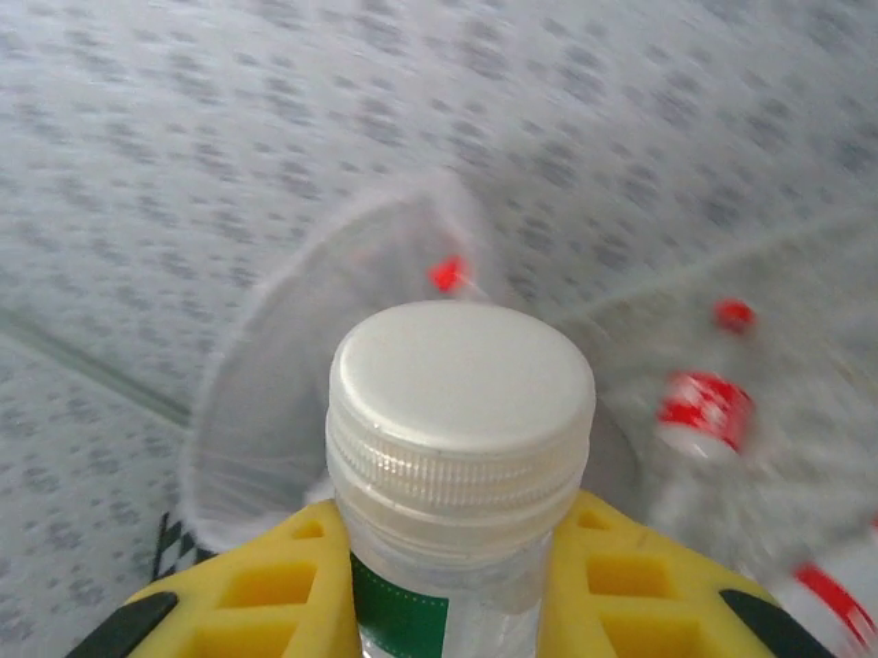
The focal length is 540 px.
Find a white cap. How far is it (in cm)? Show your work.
Position in the image: (461, 400)
Edges: (328, 419), (588, 442)
Apparent span = sqrt((588 - 328)**2 + (442 - 419)**2) = 261 px
True span ~ 3.6 cm
Depth = focal length * true span / apparent span = 540 * 3.6 / 261 = 7.4 cm
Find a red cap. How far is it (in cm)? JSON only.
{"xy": [733, 314], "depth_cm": 44.4}
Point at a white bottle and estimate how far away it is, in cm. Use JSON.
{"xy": [830, 592], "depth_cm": 30.5}
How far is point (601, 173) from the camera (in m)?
0.518
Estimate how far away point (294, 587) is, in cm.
6.7
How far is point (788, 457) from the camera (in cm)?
39.8
